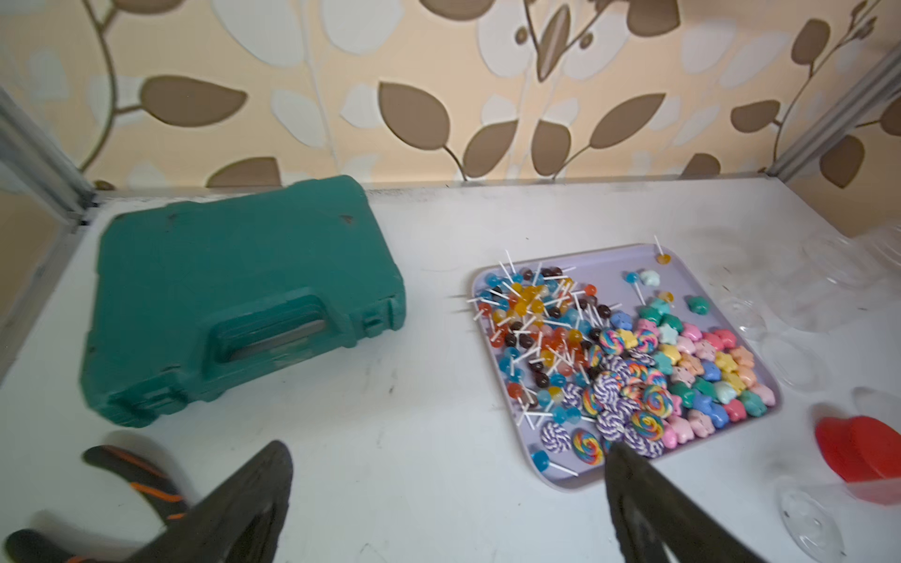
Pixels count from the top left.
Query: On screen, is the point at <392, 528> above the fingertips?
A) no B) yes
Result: A
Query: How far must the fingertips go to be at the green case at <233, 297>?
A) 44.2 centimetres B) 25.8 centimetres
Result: B
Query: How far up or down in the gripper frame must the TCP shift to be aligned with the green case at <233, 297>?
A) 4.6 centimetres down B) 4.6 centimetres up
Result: A
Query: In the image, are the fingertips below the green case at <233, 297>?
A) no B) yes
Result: B
